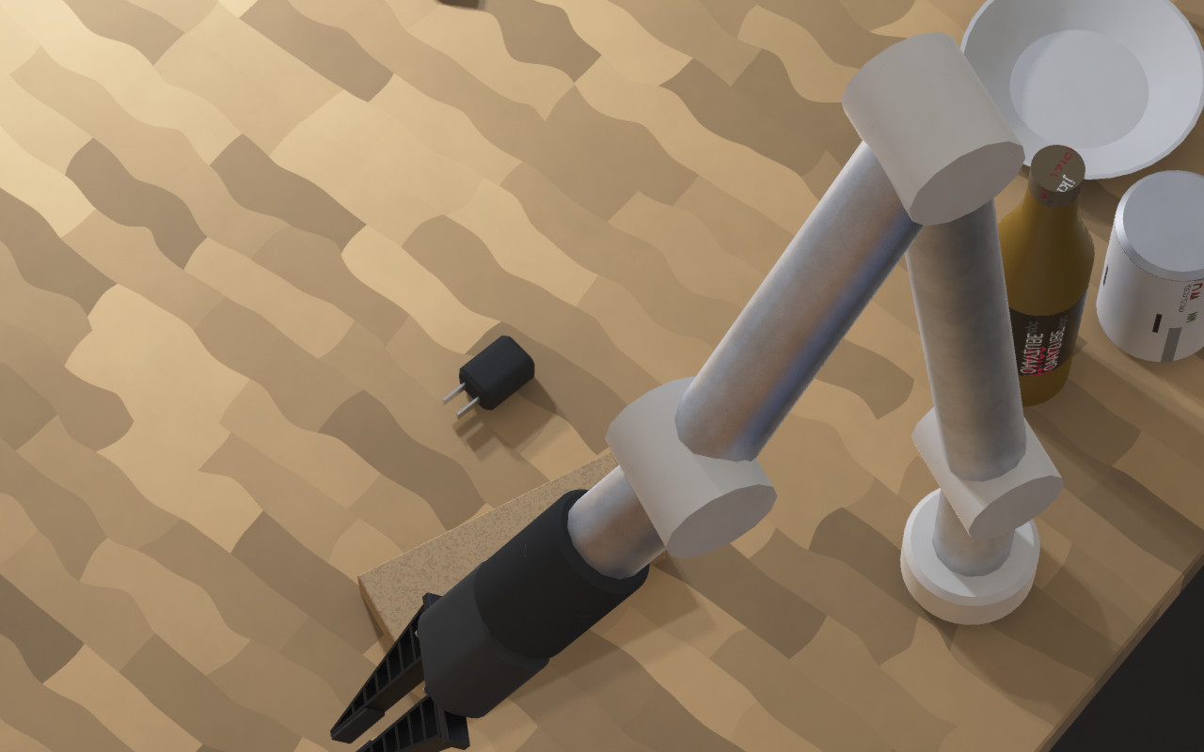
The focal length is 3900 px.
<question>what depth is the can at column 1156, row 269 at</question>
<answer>roughly 2.2 meters</answer>
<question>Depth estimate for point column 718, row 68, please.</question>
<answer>roughly 2.4 meters</answer>
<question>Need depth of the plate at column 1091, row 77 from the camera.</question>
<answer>roughly 2.4 meters</answer>
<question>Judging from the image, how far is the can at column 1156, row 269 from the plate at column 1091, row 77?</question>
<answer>roughly 0.2 meters</answer>
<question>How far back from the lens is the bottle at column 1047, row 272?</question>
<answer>roughly 2.2 meters</answer>
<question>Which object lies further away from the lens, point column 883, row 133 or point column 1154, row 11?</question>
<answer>point column 1154, row 11</answer>
